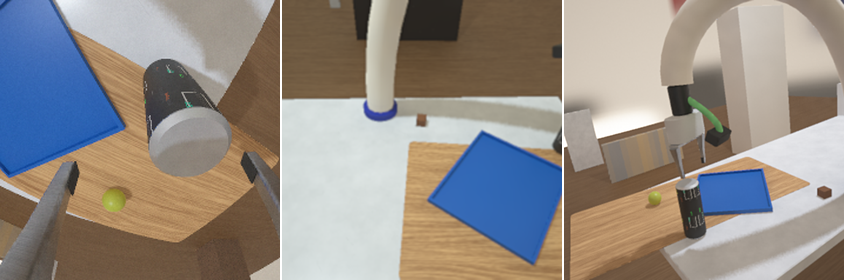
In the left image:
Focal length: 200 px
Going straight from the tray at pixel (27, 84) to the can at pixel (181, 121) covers 21.2 centimetres.
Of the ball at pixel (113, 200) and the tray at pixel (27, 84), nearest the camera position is the tray.
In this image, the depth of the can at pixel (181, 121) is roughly 10.4 centimetres.
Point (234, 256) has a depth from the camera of 174.9 centimetres.
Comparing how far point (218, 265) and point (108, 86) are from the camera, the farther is point (218, 265).
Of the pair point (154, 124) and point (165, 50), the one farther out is point (165, 50).
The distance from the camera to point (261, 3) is 16.6 centimetres.
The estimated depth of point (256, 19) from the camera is 17.9 centimetres.
